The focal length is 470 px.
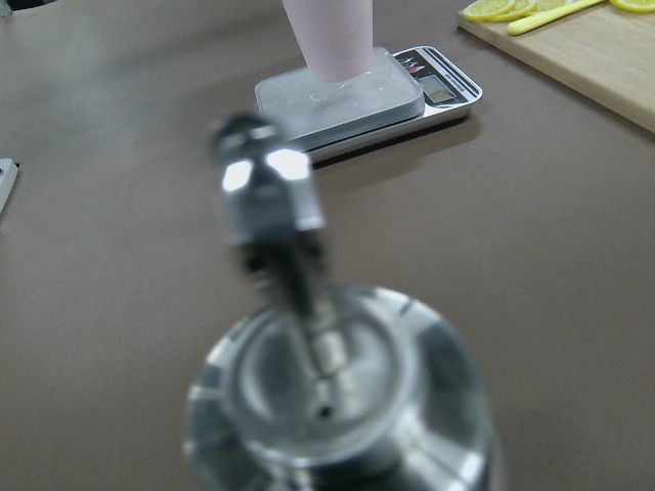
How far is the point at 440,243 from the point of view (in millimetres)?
328

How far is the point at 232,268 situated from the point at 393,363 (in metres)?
0.241

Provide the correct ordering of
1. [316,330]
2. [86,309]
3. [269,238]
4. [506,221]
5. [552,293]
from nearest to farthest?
[269,238]
[316,330]
[552,293]
[506,221]
[86,309]

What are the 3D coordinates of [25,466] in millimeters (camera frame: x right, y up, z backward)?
(-178, -130, -275)

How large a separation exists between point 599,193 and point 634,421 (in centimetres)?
16.7

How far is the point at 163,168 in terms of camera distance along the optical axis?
497 mm

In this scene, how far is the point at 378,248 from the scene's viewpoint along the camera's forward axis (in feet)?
1.113

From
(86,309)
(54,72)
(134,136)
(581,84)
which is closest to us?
(86,309)

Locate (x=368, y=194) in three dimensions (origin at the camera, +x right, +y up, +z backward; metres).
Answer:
(0.033, 0.040, -0.385)

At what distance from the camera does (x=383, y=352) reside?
14.0cm

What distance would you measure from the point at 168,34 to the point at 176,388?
2.495 feet

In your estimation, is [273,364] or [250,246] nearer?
[250,246]

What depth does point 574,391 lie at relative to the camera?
0.771 ft

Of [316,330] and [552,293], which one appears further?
[552,293]

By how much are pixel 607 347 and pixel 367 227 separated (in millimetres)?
173

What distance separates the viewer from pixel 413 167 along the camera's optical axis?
0.399m

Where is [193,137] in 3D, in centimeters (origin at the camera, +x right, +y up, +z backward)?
(-15.2, 12.0, -53.3)

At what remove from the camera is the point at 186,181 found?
1.532 feet

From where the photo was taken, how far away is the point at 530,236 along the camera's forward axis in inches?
12.39

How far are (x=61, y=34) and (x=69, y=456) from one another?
42.57 inches

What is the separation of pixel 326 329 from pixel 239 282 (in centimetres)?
21.8

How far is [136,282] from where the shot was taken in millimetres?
372

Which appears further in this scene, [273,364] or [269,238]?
[273,364]
